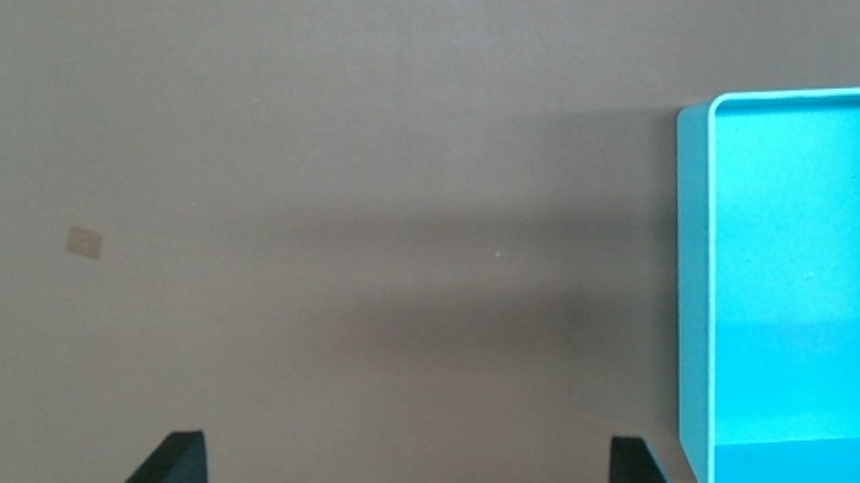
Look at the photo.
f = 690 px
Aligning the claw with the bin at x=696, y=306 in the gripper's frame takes 196 mm to the right and 61 mm down.
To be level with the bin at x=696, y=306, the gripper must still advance 358 mm.
